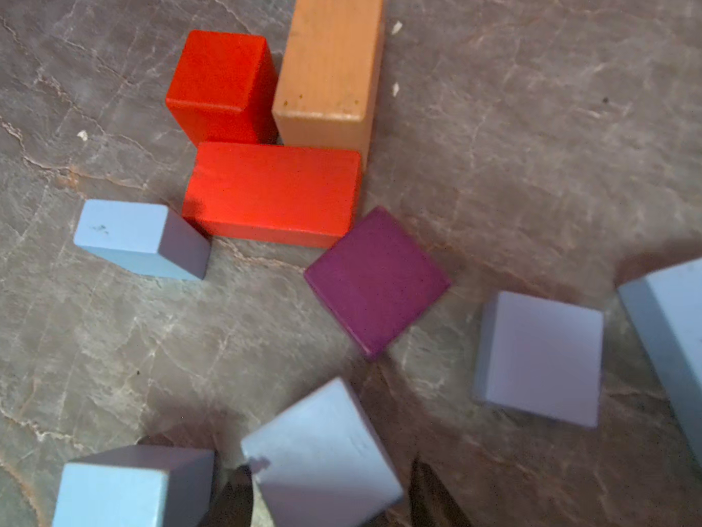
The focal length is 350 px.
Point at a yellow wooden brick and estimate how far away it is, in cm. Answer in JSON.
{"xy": [332, 60], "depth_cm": 11.0}
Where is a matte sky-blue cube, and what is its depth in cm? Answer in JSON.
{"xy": [137, 236], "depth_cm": 10.3}
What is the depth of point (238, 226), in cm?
11.9
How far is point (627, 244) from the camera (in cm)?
11.5
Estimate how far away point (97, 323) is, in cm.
13.1
